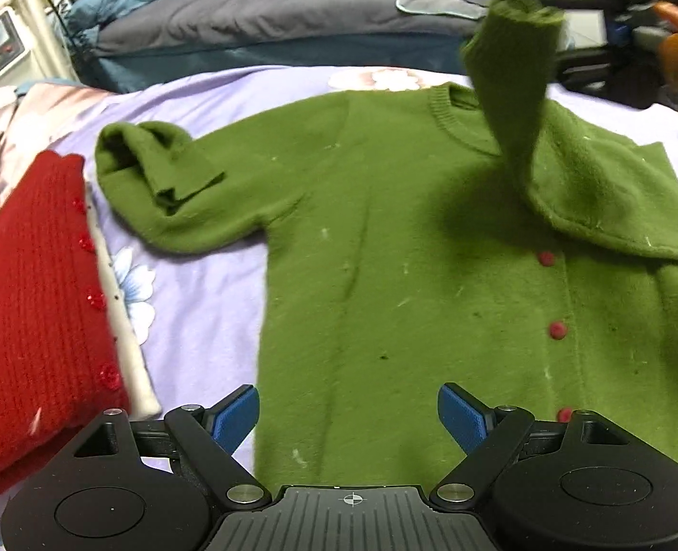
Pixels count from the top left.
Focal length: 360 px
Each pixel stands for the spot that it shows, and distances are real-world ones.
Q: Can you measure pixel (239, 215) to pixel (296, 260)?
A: ~0.07 meters
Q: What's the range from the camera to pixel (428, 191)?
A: ~0.31 meters
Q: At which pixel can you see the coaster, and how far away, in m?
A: I can't tell, because I don't see any coaster.
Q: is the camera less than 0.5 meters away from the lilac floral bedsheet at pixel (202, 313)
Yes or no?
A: yes
